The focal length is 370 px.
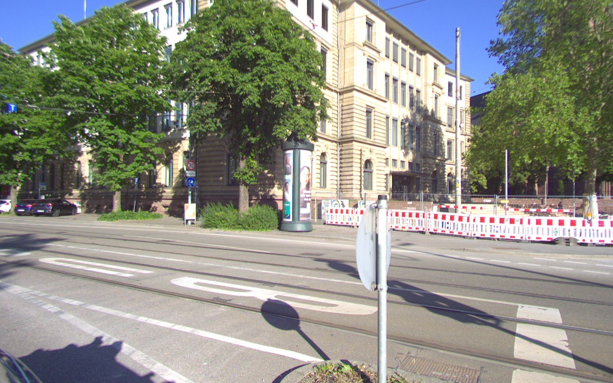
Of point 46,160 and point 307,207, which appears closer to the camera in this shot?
point 307,207

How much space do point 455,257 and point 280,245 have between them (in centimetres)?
573

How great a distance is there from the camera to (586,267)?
29.0 feet

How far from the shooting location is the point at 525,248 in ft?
40.2

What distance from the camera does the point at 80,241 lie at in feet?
45.2

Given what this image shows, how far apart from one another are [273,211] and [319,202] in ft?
24.8

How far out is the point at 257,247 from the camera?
12.2 meters

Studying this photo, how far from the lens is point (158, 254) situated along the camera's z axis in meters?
10.4

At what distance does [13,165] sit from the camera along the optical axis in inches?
1373

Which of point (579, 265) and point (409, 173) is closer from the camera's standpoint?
point (579, 265)

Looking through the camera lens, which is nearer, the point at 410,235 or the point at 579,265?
the point at 579,265

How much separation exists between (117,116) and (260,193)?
34.4 feet

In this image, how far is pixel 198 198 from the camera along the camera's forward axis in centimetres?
2915

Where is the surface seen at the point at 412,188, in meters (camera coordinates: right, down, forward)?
(12.21, -0.27, 41.99)

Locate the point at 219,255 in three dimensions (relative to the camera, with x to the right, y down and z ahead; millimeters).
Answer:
(-2373, 1716, 10210)

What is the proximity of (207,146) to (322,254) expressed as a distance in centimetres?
2110

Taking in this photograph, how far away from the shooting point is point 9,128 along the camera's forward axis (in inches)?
1282

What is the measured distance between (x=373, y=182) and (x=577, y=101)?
1675 centimetres

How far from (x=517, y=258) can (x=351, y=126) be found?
2365 cm

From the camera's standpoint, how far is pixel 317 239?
53.0ft

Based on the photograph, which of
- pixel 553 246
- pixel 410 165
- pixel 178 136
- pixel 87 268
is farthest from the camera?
pixel 410 165

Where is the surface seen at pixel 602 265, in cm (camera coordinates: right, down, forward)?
(760, 184, 925)

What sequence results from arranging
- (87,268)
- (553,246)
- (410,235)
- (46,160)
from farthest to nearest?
(46,160)
(410,235)
(553,246)
(87,268)
